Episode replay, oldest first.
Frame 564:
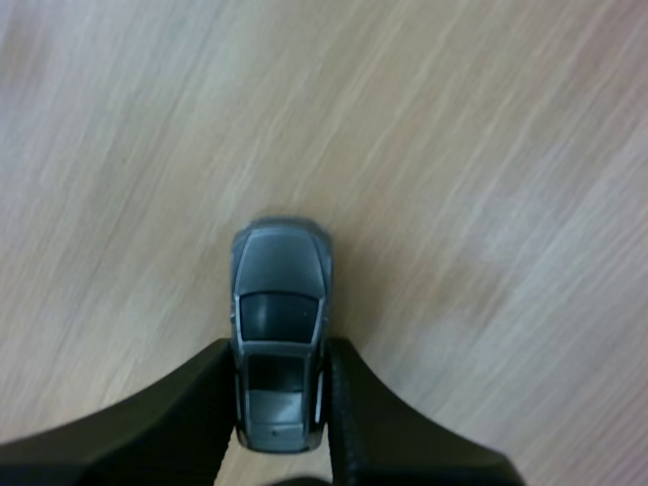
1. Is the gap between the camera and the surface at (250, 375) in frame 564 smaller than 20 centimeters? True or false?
True.
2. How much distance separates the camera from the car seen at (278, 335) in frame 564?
9.7 centimeters.
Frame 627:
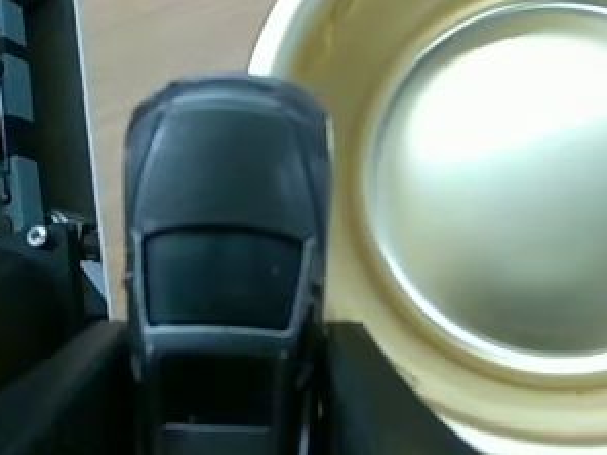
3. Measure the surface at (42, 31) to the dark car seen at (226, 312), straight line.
95.9 centimeters.
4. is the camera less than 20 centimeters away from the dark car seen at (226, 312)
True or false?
True.
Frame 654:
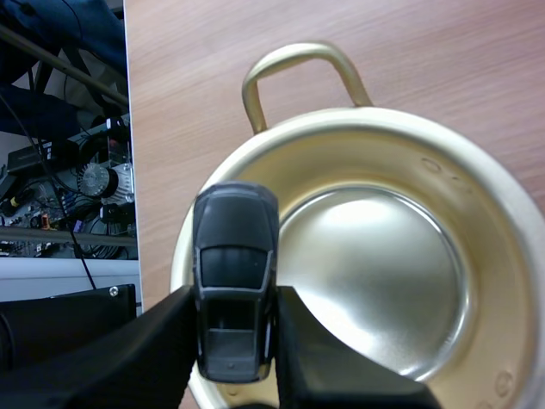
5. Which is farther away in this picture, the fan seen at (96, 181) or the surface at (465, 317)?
The fan seen at (96, 181).
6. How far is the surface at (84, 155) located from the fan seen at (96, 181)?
32.9 centimeters.
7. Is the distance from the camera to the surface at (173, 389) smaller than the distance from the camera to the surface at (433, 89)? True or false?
True.
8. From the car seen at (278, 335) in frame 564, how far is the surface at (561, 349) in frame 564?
8.4 centimeters.
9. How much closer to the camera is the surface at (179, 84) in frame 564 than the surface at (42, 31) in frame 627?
86.9 centimeters.
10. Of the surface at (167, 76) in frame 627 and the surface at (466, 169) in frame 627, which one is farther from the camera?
The surface at (167, 76) in frame 627.
